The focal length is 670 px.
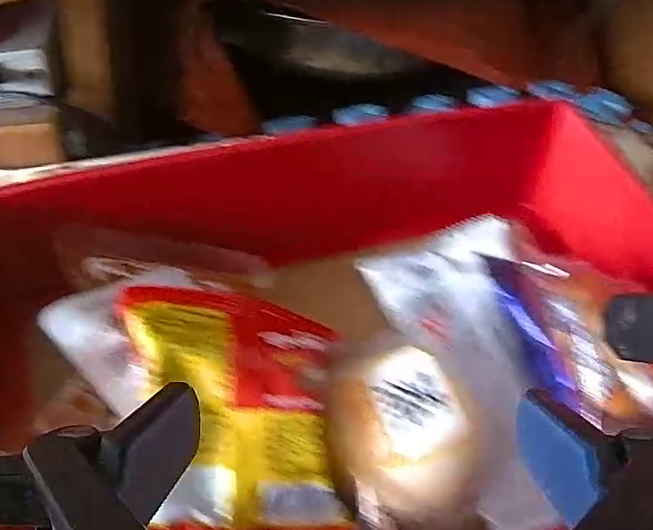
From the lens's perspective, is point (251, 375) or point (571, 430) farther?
point (251, 375)

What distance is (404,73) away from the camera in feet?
1.465

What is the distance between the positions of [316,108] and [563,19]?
0.799 ft

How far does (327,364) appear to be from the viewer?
0.731 ft

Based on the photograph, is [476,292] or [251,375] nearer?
[251,375]

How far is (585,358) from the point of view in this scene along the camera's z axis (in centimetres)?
20.8

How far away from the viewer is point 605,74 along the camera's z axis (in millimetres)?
527

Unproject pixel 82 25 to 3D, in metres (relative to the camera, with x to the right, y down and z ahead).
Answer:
(-0.127, -0.122, 0.316)

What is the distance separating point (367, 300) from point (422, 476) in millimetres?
110

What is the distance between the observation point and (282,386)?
0.662ft

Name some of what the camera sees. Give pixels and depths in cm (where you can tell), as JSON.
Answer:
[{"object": "red box", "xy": [275, 188], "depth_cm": 27.9}, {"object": "clear-wrapped bun", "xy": [410, 430]}, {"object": "red-and-yellow packet", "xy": [248, 412], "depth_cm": 19.5}]

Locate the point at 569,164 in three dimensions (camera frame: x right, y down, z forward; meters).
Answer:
(0.113, -0.047, 0.297)

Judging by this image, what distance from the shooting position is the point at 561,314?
0.717ft

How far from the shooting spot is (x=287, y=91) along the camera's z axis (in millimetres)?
433

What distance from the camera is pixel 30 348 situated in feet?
0.880

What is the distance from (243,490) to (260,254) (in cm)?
13.2

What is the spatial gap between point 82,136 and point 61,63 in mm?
51

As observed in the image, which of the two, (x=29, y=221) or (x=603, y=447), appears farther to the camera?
(x=29, y=221)
